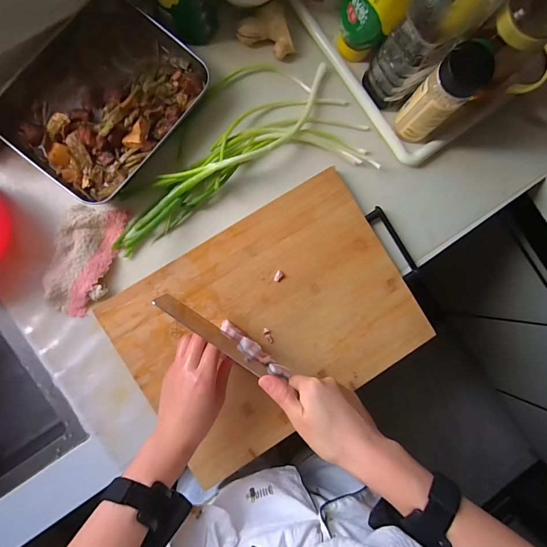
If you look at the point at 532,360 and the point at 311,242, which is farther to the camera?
the point at 532,360

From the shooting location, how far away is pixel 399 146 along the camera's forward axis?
537 mm

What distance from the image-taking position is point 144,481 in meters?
0.346

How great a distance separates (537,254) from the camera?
76.5 cm

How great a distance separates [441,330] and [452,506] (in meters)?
1.406

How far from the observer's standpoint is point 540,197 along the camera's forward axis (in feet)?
2.014

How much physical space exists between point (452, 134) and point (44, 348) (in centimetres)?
68.4

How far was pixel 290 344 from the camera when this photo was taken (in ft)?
1.681

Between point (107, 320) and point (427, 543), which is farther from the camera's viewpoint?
point (107, 320)

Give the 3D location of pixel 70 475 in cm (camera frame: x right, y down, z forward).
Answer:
(-31.5, 31.3, 54.4)

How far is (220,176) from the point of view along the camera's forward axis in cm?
49.8

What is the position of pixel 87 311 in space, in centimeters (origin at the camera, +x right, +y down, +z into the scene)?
(-26.2, 5.4, 49.8)

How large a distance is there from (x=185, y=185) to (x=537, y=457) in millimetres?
1740

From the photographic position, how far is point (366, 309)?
20.37 inches

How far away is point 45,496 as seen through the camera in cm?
52.8

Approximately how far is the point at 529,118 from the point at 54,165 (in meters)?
0.728

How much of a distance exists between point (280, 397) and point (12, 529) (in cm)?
48.4

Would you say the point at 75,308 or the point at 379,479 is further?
the point at 75,308

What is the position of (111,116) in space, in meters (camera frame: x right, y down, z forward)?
(-0.220, -0.213, 0.477)

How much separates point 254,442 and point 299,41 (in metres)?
0.570

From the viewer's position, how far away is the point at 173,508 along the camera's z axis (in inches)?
14.65

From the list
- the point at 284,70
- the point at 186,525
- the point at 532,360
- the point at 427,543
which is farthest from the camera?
the point at 532,360

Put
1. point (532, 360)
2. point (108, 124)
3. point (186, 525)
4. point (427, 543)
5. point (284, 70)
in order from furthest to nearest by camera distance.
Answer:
point (532, 360) > point (284, 70) > point (108, 124) > point (186, 525) > point (427, 543)
